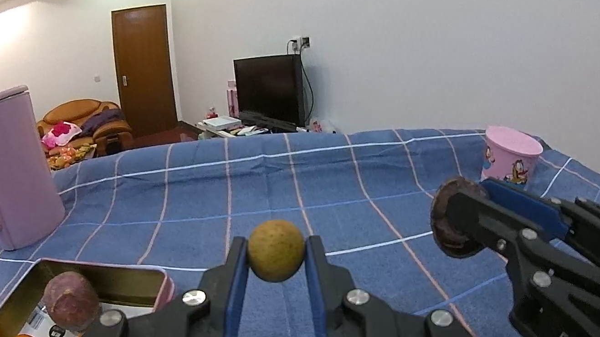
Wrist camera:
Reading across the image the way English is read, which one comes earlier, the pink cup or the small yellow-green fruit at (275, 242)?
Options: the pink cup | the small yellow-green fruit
the small yellow-green fruit

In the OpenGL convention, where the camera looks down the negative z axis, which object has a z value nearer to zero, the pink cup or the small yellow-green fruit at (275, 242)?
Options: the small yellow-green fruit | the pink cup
the small yellow-green fruit

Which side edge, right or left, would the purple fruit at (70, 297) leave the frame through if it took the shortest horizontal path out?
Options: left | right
left

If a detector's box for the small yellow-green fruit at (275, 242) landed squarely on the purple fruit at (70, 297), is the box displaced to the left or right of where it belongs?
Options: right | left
left

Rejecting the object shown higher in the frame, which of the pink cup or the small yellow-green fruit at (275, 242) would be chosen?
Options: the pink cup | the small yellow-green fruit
the small yellow-green fruit

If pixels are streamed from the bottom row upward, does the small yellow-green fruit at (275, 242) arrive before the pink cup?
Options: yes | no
yes

